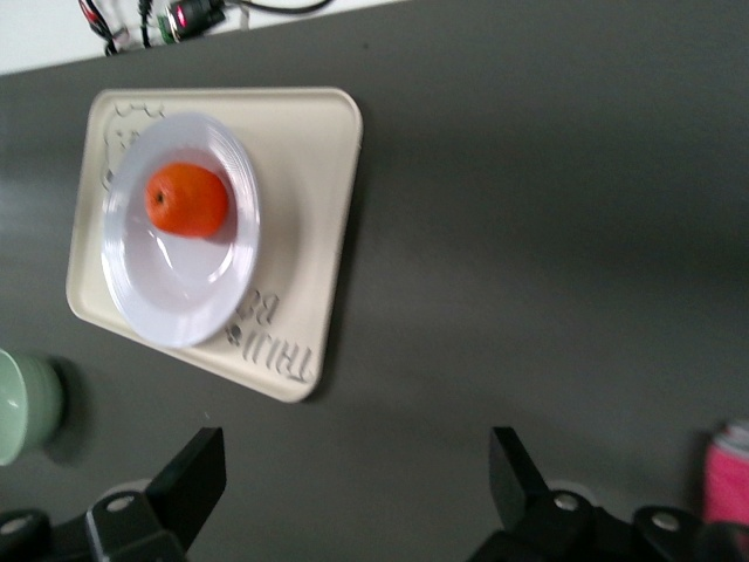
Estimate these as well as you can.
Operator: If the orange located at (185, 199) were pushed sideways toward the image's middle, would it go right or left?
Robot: right
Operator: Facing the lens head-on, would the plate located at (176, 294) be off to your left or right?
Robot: right
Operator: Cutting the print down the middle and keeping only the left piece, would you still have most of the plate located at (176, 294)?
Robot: yes
